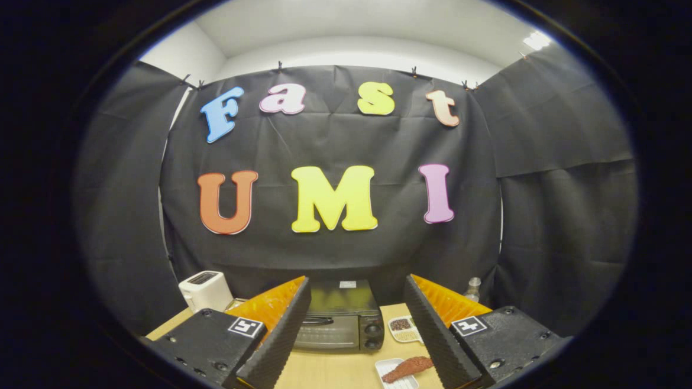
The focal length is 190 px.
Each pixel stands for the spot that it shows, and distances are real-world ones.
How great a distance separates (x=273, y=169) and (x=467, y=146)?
38.62 inches

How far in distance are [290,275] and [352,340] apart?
0.428 meters

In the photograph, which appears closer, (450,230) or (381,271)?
(381,271)

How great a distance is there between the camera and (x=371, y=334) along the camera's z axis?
312 millimetres

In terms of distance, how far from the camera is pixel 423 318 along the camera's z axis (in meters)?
0.084

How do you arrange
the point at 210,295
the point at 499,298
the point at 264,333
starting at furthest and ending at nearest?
1. the point at 499,298
2. the point at 210,295
3. the point at 264,333

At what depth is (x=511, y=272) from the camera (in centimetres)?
64.1

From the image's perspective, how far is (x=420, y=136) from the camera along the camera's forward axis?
2.838ft

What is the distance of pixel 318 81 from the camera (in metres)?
0.866

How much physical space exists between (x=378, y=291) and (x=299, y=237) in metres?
0.418

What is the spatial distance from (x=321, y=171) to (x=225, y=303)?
29.22 inches

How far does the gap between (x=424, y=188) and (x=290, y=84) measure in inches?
36.02

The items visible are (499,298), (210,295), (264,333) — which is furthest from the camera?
(499,298)

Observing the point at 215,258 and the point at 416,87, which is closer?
the point at 215,258

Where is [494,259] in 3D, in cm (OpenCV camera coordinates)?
(81.0, 39.1, 77.3)

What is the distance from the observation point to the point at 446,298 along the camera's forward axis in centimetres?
9.0

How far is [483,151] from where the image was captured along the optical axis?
866mm

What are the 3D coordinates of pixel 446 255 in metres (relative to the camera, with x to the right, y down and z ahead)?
(0.467, 0.317, 0.769)

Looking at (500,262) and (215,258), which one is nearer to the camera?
(215,258)

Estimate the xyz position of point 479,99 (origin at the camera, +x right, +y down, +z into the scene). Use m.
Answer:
(0.865, -0.767, 0.907)

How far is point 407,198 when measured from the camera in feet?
2.608

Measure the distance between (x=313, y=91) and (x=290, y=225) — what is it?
2.497 feet

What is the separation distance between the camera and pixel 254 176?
0.764 meters
